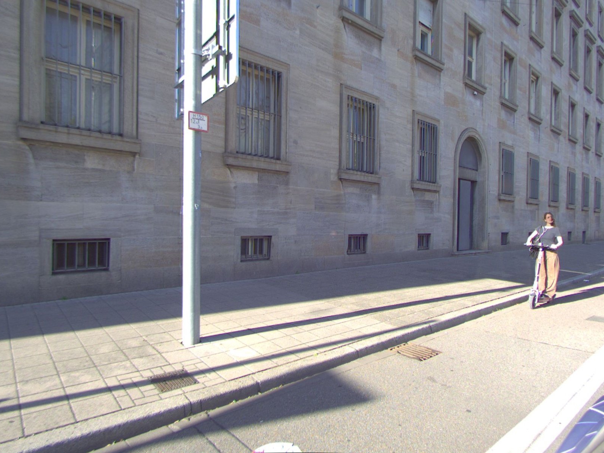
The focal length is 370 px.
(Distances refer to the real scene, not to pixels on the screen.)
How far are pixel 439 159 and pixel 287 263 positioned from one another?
724 cm

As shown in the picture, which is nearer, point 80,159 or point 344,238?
point 80,159

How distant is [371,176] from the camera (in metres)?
10.5

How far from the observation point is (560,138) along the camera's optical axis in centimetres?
2127

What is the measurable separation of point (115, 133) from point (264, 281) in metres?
3.81

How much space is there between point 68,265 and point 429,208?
34.4 ft

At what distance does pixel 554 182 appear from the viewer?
2085 centimetres

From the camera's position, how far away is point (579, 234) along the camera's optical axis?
79.5 feet

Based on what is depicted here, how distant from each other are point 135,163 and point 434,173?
9867 millimetres

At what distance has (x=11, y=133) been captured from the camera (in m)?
5.38

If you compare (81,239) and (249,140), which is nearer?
(81,239)

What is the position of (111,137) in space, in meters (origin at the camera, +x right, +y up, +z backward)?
(-3.12, 1.40, -6.12)

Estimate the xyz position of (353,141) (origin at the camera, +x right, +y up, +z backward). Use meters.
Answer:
(1.43, 2.24, -10.29)

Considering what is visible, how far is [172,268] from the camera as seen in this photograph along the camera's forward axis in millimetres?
6904

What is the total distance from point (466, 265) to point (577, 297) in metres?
3.32

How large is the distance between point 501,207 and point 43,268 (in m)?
16.6

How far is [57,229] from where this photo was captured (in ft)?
18.9

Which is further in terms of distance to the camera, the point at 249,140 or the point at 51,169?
the point at 249,140

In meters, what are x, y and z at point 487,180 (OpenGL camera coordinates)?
(7.61, 1.83, -15.42)

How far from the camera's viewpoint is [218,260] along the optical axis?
7579 millimetres

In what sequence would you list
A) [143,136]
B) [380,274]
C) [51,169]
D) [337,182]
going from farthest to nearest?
[337,182], [380,274], [143,136], [51,169]

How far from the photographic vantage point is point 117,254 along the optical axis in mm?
6354

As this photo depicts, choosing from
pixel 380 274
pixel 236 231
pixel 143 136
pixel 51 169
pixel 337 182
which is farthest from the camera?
pixel 337 182
